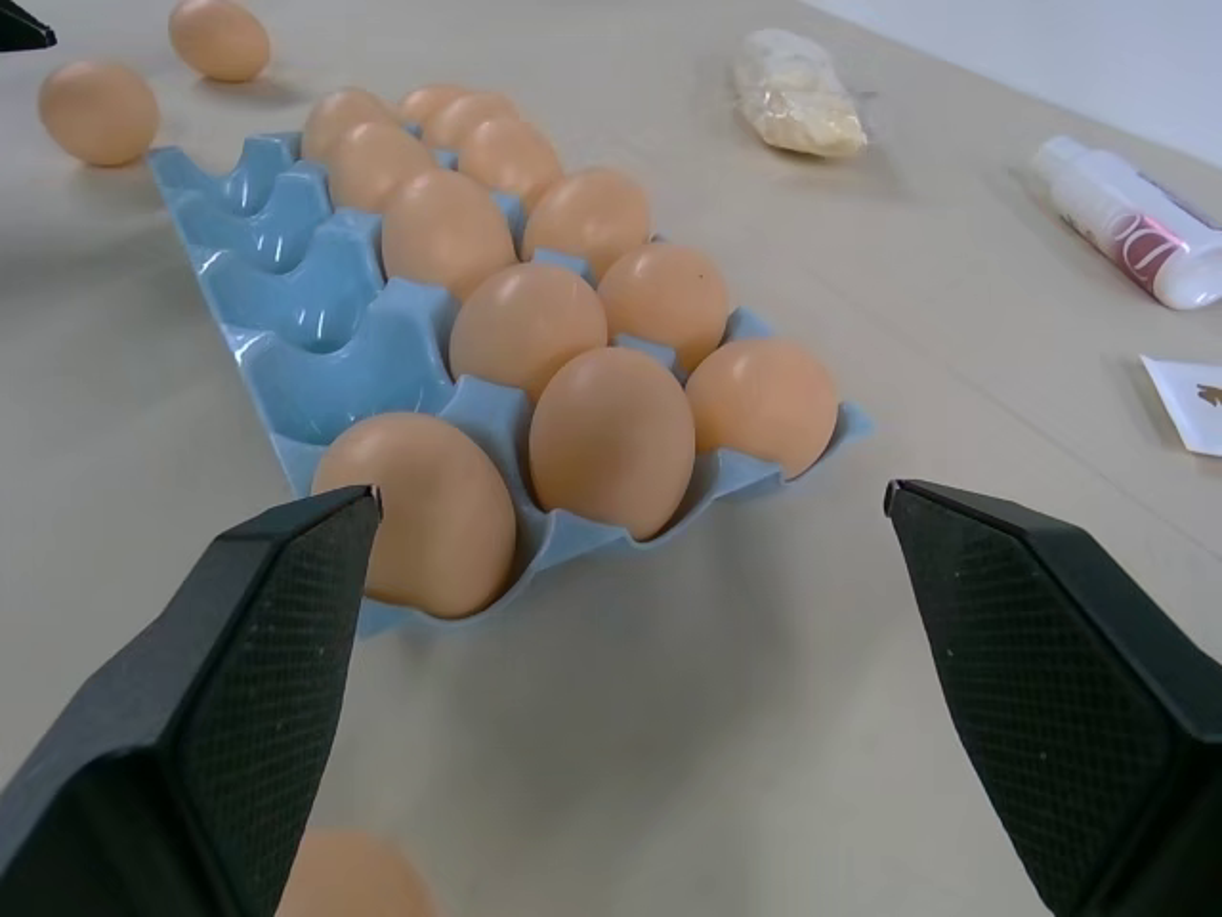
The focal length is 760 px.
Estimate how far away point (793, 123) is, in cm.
41.3
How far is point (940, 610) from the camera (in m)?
0.090
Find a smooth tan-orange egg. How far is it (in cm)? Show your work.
Position in the image: (760, 396)
Opposite edges: (690, 379), (834, 424)
Apparent span = √((834 - 690)² + (424 - 379)²) = 151 px
Physical span ≈ 4.0 cm
Distance = focal length · physical span / apparent span = 760 · 4.0 / 151 = 20.1 cm
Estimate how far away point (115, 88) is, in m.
0.316
